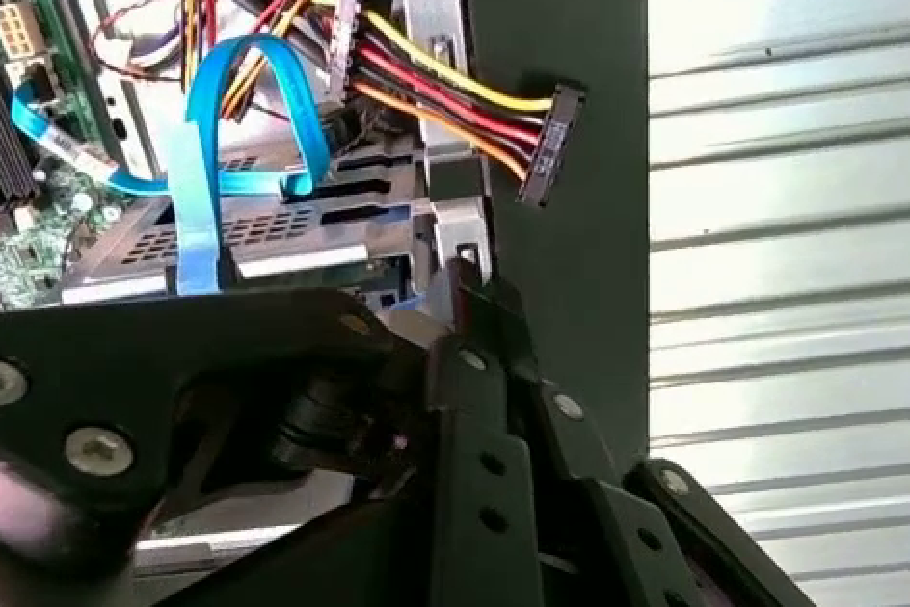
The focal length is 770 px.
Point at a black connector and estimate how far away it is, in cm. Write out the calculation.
Position in the image: (565, 101)
Edge pixels: (530, 205), (572, 87)
Size in the image = sqrt((572 - 530)^2 + (205 - 87)^2) = 125 px
Real size: about 2.4 cm
Distance from the camera = focal length * real size / size in the image = 770 * 2.4 / 125 = 14.8 cm
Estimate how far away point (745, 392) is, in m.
0.41
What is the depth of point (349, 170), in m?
0.28
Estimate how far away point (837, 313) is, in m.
0.39
